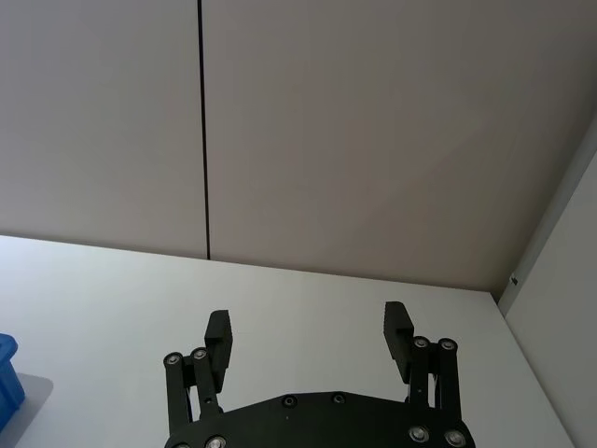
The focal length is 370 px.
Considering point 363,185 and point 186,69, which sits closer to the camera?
point 186,69

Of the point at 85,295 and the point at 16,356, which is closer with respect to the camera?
the point at 16,356

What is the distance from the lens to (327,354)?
1.399 ft

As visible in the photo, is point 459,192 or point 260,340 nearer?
point 260,340

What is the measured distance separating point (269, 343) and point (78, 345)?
0.690 ft

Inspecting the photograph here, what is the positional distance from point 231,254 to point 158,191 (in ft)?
0.452

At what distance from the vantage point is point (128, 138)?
46.5 centimetres

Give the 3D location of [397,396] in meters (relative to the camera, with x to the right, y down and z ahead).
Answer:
(0.107, 0.183, 0.389)

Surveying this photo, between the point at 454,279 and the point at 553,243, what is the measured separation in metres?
0.150

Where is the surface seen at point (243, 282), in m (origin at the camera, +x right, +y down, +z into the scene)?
(-0.075, 0.081, 0.516)

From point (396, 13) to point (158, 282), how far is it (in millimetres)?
433

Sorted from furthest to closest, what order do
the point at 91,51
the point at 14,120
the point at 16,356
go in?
the point at 14,120 > the point at 91,51 > the point at 16,356

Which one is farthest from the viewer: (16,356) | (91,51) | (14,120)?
(14,120)

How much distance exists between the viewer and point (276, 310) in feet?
1.567

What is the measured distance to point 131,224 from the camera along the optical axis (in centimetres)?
53.5

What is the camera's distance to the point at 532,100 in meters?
0.405

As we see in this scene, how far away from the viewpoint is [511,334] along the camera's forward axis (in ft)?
1.581

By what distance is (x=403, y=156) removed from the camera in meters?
0.452

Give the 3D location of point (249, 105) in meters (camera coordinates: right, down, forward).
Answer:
(-0.056, -0.141, 0.432)

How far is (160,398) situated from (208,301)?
138 mm

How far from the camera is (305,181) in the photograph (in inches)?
18.90

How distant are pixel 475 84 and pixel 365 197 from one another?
18.0 centimetres

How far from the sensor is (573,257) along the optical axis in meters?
0.396
